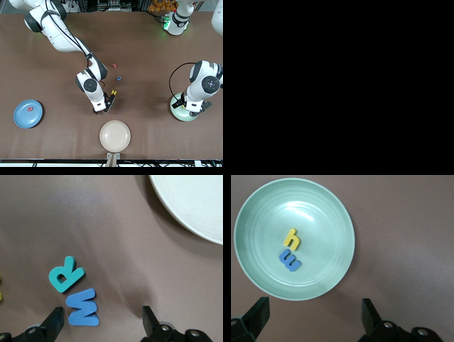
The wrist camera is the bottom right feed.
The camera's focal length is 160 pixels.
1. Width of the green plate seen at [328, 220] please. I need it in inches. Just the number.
7.8
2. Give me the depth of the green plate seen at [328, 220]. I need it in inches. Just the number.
10.3
